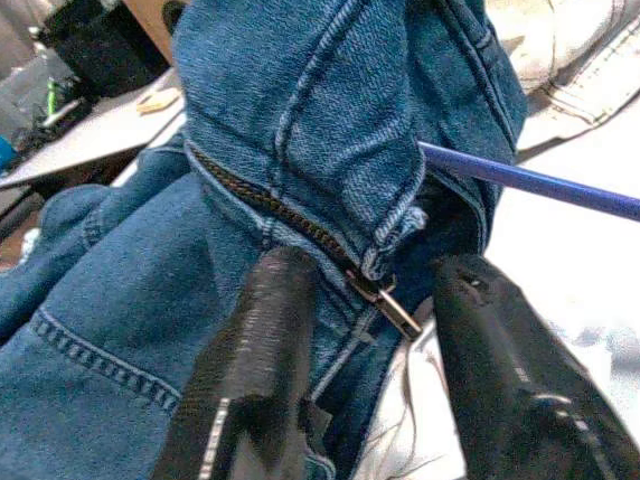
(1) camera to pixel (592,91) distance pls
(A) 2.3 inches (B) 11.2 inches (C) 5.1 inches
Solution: B
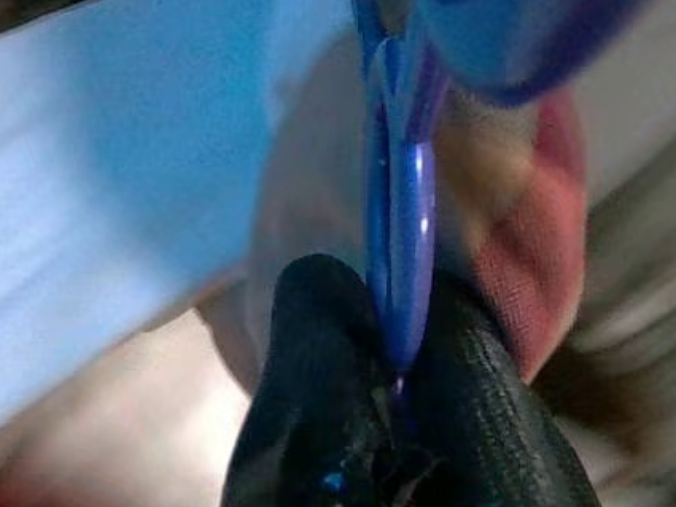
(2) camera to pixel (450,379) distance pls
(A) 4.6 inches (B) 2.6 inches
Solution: B
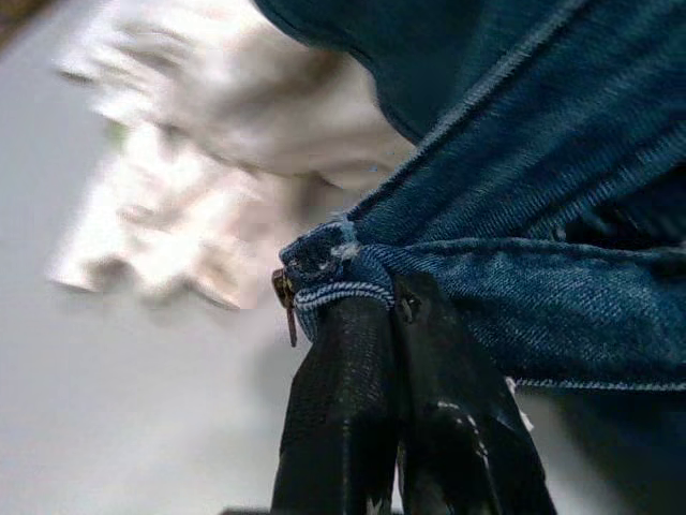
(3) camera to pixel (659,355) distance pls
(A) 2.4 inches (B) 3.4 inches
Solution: B
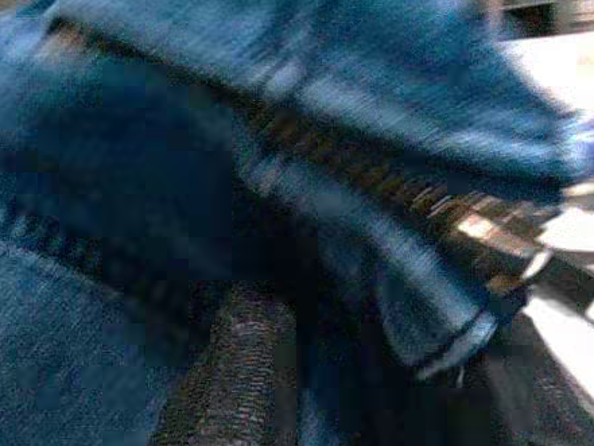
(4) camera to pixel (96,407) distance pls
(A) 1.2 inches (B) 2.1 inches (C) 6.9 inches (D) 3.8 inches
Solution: D
